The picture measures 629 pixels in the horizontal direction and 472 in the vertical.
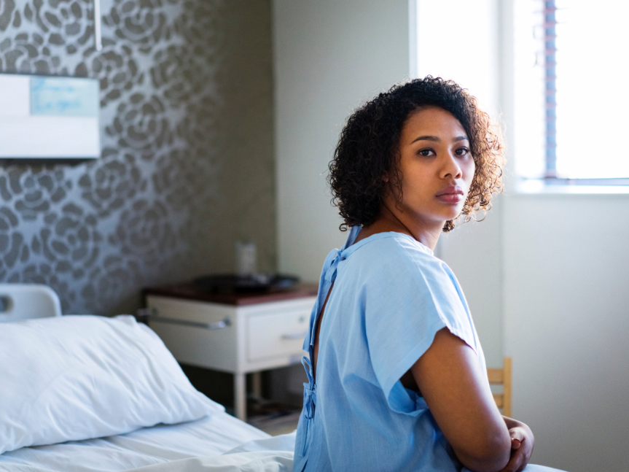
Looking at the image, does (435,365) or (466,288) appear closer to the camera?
(435,365)

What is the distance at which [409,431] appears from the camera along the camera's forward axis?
107cm

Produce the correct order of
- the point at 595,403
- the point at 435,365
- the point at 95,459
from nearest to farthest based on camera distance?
the point at 435,365
the point at 95,459
the point at 595,403

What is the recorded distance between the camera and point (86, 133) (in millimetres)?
2370

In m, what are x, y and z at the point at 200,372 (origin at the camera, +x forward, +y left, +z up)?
(2.77, 0.45, -0.54)

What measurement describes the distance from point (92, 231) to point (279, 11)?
1.20 meters

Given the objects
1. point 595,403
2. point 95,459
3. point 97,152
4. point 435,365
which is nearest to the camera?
point 435,365

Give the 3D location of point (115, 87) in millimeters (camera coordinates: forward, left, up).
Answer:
(2496, 717, 533)

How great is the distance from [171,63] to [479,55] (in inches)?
45.2

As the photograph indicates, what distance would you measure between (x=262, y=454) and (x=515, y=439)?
20.7 inches

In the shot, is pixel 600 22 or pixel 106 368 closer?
pixel 106 368

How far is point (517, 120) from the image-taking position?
2.32 metres

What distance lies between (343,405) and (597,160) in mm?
1460

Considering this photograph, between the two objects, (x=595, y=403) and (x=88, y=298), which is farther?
(x=88, y=298)

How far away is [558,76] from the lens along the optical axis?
7.52 ft

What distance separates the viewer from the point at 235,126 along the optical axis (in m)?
2.87

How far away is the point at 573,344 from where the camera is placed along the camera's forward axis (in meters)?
2.08

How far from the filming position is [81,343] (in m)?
1.85

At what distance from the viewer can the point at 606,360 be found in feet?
6.53

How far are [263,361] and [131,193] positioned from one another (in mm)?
784

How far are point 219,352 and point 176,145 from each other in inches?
32.3

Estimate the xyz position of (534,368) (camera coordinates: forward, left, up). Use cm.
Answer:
(220, -69, -42)

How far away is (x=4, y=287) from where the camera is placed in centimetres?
212
